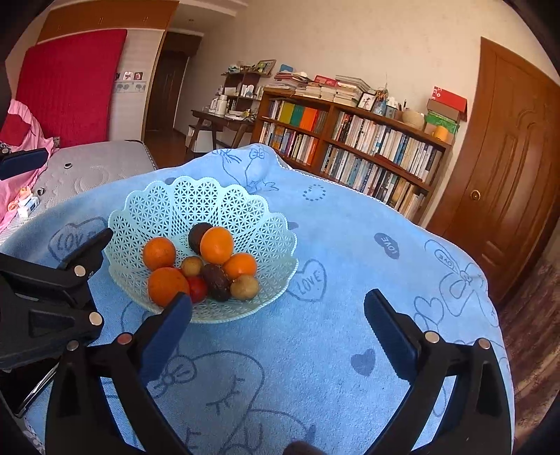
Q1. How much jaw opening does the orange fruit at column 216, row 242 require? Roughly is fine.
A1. Close to 4 centimeters.

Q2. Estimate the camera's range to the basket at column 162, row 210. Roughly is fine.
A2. 26 centimeters or so.

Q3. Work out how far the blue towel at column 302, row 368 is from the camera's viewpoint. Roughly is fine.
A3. Its depth is about 17 centimeters.

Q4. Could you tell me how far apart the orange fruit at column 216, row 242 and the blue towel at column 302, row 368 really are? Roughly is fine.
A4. That's roughly 15 centimeters.

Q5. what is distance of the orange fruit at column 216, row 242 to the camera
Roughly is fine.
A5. The camera is 22 centimeters from the orange fruit at column 216, row 242.

